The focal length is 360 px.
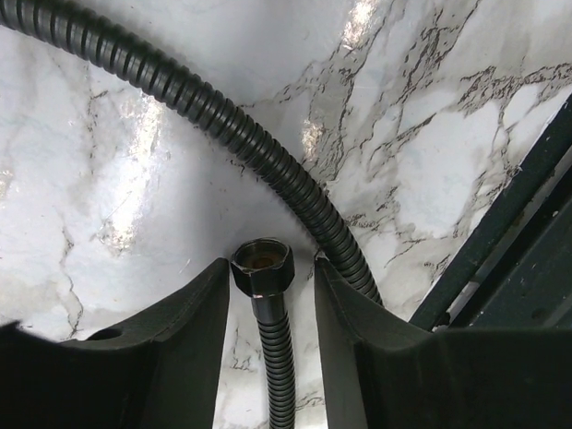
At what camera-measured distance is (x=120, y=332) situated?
0.238ft

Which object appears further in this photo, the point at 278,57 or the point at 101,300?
the point at 101,300

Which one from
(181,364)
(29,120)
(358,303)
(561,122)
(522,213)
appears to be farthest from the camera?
(522,213)

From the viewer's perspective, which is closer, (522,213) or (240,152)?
(240,152)

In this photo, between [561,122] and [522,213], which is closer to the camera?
[561,122]

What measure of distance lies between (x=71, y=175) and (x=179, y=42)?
60 mm

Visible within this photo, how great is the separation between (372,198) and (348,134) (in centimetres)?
2.9

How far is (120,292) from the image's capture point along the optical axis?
0.497 feet

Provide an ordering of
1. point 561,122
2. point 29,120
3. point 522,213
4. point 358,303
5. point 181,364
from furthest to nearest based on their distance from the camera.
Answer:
point 522,213
point 561,122
point 29,120
point 358,303
point 181,364

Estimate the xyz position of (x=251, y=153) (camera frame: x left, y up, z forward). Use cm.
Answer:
(1.2, 2.0, 12.2)

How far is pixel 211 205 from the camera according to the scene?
0.140 meters

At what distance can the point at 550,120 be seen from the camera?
14.2 centimetres

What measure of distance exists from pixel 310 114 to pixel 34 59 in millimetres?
89

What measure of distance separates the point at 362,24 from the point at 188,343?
11.0 cm

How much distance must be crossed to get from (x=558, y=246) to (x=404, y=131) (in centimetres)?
10.6

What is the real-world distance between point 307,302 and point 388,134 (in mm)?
82

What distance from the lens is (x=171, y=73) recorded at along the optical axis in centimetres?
10.9

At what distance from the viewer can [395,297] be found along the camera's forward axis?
17.2cm

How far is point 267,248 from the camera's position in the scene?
14.7cm

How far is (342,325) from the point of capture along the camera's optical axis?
8.2 cm

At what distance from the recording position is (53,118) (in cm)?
11.9

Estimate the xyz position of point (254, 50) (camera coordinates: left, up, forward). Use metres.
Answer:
(0.010, 0.053, 0.118)

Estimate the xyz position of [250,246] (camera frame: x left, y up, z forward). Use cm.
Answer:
(1.4, -1.3, 14.7)
